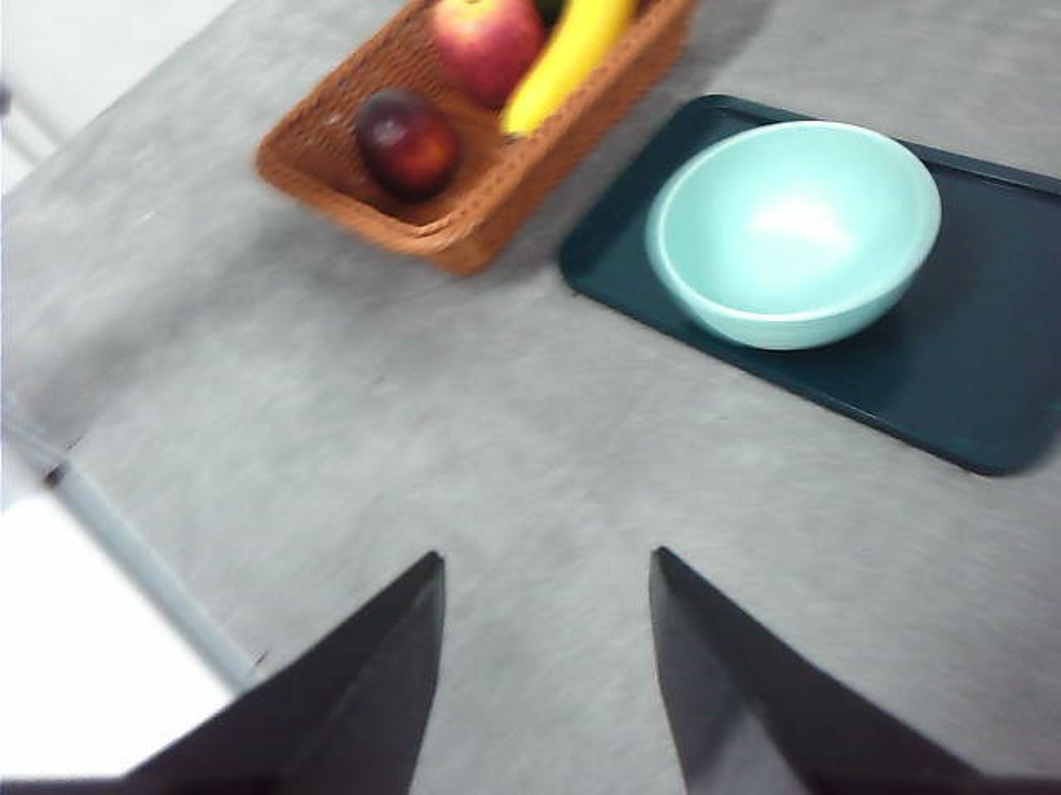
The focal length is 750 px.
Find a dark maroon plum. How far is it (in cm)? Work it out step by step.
Position in the image: (406, 144)
Endpoints: (372, 177), (440, 109)
Apparent span = √((440 − 372)² + (177 − 109)²) = 96 px
True span ≈ 6.0 cm
Depth = focal length × true span ÷ apparent span = 750 × 6.0 ÷ 96 = 46.9 cm
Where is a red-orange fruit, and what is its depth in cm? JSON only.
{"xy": [484, 40], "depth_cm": 48.0}
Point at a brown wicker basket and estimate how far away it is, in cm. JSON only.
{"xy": [334, 161], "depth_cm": 51.4}
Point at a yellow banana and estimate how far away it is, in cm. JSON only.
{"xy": [564, 63], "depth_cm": 45.6}
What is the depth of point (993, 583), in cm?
29.0
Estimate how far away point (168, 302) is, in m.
0.528
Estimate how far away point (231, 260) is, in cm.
53.2
